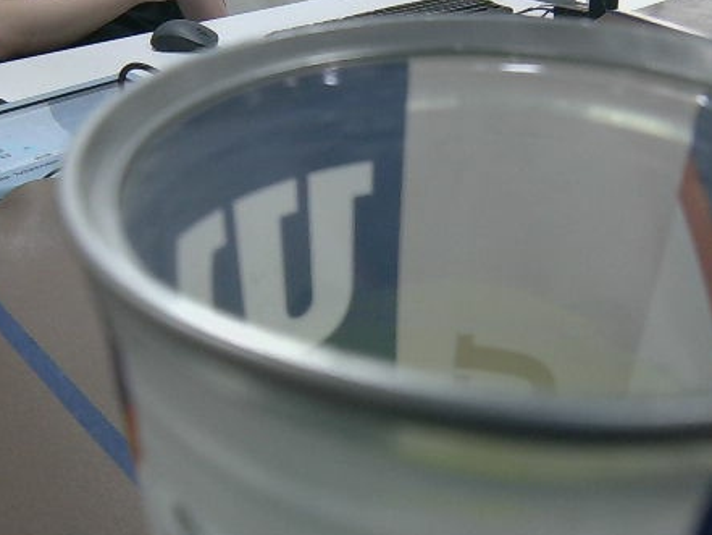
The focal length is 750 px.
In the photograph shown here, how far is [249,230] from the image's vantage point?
0.146 meters

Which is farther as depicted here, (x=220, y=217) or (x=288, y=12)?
(x=288, y=12)

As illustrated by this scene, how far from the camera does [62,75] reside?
3.490 feet

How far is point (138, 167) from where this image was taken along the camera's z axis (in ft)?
0.397

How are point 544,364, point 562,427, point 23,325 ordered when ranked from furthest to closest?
point 23,325
point 544,364
point 562,427

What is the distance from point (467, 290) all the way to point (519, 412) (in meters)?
0.097

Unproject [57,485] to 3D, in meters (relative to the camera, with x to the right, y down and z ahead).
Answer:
(-0.122, 0.089, 0.307)

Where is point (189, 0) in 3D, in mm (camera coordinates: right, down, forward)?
(-316, -507, 1441)

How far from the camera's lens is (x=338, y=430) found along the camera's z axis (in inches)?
3.05

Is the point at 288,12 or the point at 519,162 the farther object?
the point at 288,12

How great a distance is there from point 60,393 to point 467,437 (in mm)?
320

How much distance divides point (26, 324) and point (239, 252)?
0.300 metres

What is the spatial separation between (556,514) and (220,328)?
0.041m

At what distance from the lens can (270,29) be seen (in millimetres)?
1275

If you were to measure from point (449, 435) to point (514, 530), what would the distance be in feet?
0.046

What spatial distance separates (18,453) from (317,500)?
0.930 feet

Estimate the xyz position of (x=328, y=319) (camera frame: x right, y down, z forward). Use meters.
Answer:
(-0.006, 0.011, 0.165)

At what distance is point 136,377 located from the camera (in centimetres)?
9.0

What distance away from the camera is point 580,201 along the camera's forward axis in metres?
0.159

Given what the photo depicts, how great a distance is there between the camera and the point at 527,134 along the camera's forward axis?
15.6cm

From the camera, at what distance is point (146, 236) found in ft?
0.398

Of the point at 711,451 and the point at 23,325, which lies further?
the point at 23,325

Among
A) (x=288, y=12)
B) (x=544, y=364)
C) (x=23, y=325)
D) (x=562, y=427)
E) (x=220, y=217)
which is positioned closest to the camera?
(x=562, y=427)
